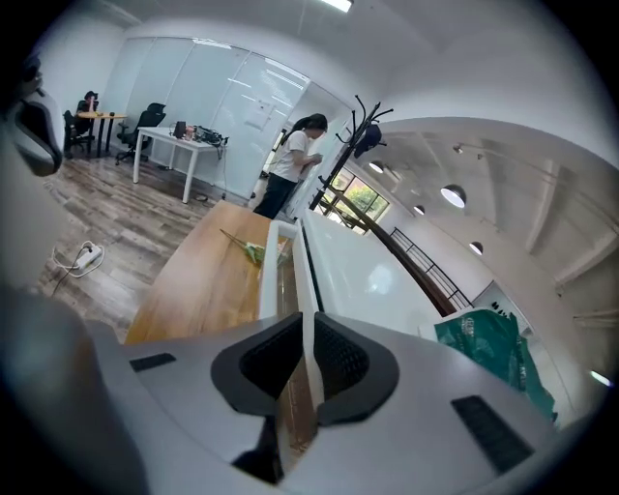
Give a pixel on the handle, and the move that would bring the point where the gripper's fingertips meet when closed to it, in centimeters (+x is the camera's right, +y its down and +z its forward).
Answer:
(263, 281), offset (-3.5, -1.9, 1.9)

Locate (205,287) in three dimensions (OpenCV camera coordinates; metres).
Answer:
(-0.254, 0.107, 0.302)

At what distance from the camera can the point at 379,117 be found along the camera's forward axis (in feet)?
4.964

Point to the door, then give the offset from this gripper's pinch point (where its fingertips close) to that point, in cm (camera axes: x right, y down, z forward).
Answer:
(302,263), offset (-0.1, -3.2, 4.3)

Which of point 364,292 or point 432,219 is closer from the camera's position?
point 364,292

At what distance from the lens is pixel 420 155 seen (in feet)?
10.353

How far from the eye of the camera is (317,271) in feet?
0.473

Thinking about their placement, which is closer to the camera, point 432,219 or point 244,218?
point 244,218

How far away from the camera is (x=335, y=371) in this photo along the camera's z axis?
0.242 ft

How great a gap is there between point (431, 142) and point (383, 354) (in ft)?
14.042

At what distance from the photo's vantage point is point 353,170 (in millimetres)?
4815

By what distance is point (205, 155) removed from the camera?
188.9 cm

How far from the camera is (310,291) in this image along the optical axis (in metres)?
0.127

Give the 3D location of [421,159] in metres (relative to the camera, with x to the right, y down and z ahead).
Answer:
(3.215, -2.455, 3.292)

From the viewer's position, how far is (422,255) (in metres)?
4.947

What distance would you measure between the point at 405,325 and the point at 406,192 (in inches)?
225.08

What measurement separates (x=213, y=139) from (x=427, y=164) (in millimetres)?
5155

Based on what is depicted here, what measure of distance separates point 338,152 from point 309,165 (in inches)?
52.03

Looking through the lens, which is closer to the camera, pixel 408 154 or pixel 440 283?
pixel 408 154
